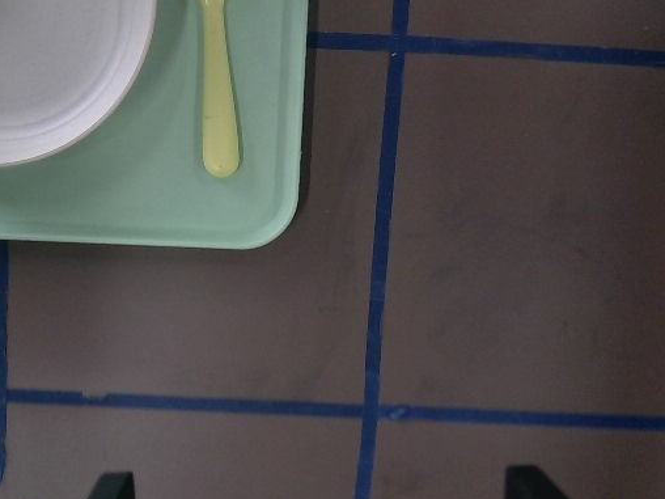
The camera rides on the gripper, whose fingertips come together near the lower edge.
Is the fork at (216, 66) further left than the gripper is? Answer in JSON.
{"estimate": true}
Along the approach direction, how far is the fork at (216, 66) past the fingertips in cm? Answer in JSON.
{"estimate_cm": 22.5}
